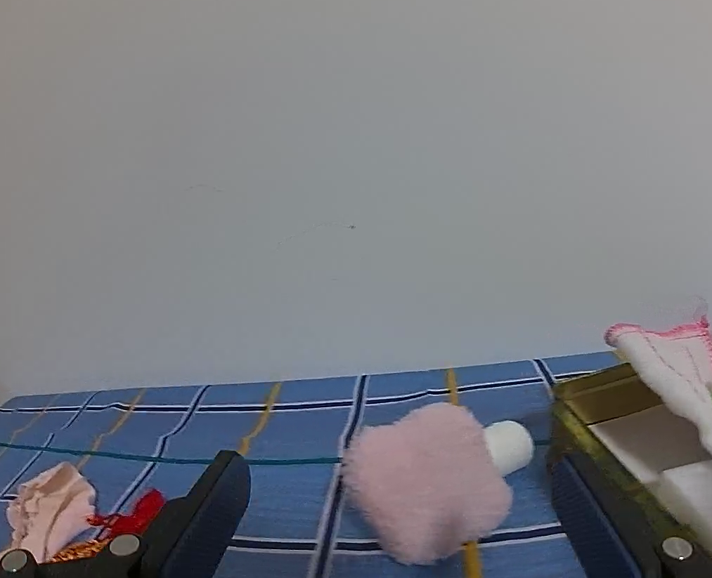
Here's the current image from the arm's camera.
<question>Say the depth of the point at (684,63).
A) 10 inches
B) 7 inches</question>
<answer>A) 10 inches</answer>
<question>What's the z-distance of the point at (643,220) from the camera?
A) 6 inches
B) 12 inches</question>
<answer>B) 12 inches</answer>
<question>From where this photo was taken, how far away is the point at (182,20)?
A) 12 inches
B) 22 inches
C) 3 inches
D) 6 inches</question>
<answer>A) 12 inches</answer>
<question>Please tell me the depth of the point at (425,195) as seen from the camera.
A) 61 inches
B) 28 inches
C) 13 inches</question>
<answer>C) 13 inches</answer>
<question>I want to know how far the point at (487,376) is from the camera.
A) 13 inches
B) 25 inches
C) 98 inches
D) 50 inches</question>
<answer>A) 13 inches</answer>
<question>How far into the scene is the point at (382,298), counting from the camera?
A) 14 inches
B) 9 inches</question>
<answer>A) 14 inches</answer>
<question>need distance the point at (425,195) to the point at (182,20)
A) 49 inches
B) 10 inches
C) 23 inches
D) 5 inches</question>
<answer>B) 10 inches</answer>
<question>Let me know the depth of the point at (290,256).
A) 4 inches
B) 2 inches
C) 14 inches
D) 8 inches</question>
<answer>C) 14 inches</answer>
